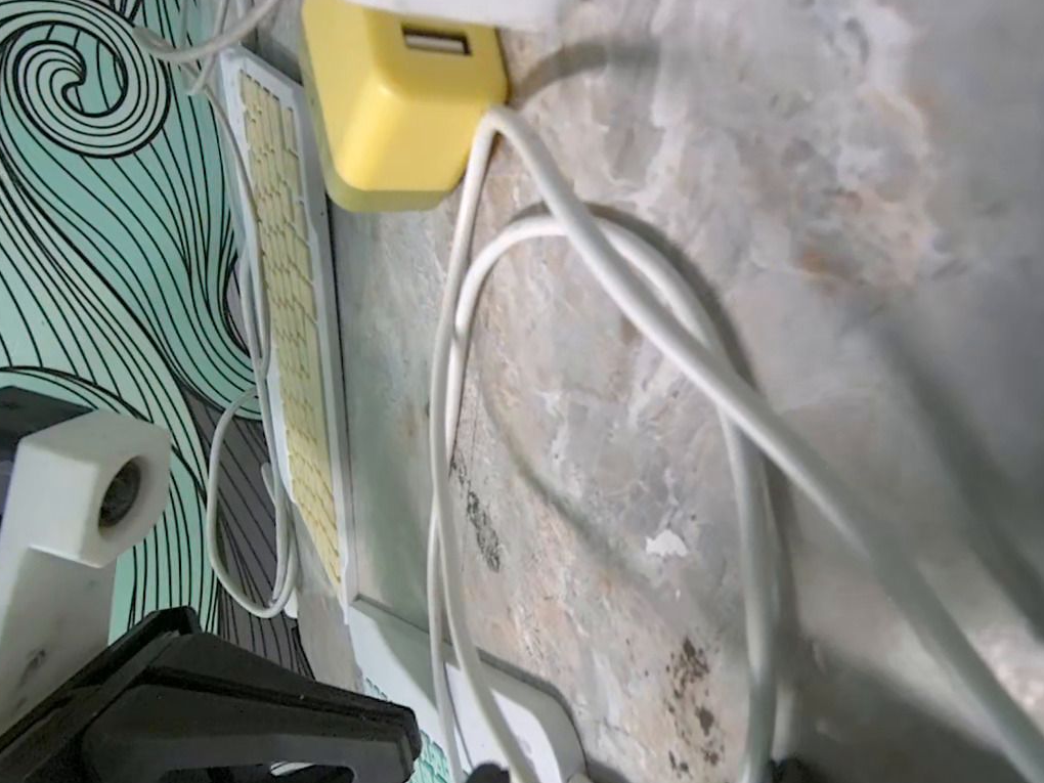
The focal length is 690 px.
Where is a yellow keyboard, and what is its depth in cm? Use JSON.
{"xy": [275, 134], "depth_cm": 28.2}
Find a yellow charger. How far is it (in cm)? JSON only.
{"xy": [405, 78], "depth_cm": 12.0}
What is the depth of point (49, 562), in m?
0.185
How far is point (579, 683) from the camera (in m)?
0.147
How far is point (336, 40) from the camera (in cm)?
13.0
